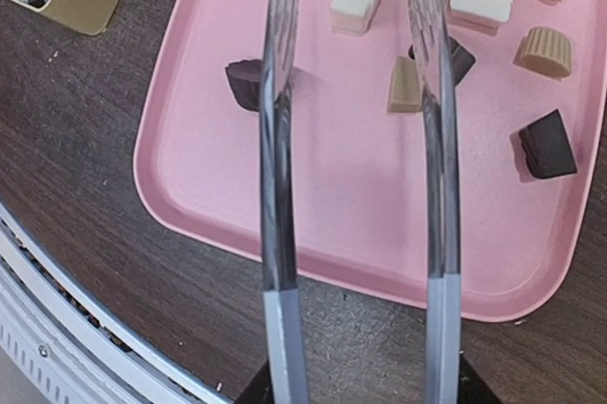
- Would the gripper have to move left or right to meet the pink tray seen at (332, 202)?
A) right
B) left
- B)
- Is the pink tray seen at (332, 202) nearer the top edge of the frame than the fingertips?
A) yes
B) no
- A)
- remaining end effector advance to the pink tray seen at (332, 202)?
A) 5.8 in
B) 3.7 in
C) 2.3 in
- B)
